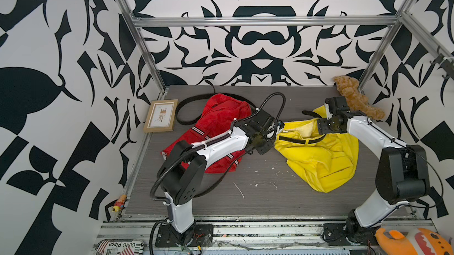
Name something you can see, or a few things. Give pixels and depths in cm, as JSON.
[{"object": "wooden framed picture", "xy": [161, 115], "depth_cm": 108.0}]
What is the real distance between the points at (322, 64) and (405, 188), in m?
0.806
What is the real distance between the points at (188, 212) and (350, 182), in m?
0.660
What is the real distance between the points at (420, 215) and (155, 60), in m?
1.404
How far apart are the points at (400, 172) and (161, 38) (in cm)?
106.6
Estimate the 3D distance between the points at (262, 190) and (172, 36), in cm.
82.7
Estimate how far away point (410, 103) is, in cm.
87.2
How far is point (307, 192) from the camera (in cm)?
85.8
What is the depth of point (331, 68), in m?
1.176
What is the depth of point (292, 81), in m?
1.245
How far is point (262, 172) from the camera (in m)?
0.909
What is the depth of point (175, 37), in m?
1.014
